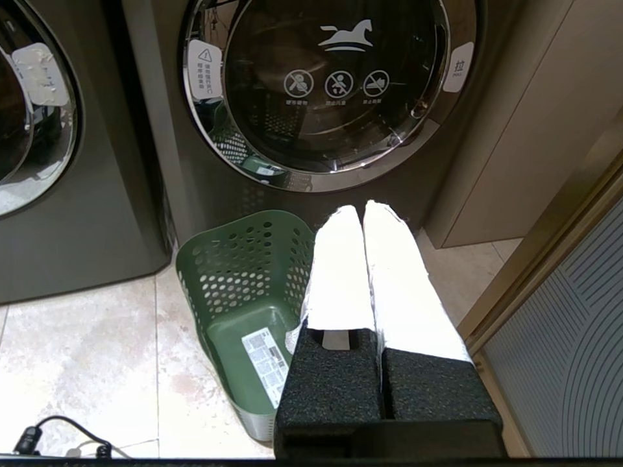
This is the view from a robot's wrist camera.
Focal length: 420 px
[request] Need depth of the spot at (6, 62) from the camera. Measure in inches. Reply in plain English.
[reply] The spot at (6, 62) appears at a camera distance of 24.4 inches.
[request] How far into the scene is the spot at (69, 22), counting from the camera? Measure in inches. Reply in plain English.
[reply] The spot at (69, 22) appears at a camera distance of 23.6 inches.
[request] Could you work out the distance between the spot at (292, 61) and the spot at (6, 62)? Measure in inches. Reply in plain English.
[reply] In the real scene, the spot at (292, 61) and the spot at (6, 62) are separated by 16.7 inches, point to point.
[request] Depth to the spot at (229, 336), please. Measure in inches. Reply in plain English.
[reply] The camera's distance to the spot at (229, 336) comes out to 39.6 inches.
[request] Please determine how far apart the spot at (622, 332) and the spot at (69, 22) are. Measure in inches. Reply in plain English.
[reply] The direct distance between the spot at (622, 332) and the spot at (69, 22) works out to 35.9 inches.
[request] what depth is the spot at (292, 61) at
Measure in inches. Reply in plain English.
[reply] The spot at (292, 61) appears at a camera distance of 27.5 inches.
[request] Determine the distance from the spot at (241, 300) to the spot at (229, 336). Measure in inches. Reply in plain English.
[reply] The distance from the spot at (241, 300) to the spot at (229, 336) is 3.6 inches.
